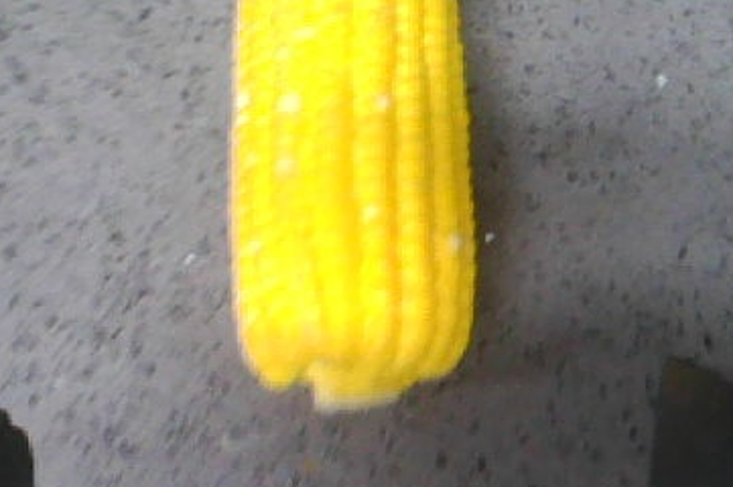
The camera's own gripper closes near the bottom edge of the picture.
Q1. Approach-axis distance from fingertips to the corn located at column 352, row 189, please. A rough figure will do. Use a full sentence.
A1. The remaining forward travel before the fingers are even with the corn located at column 352, row 189 is 0.09 m.

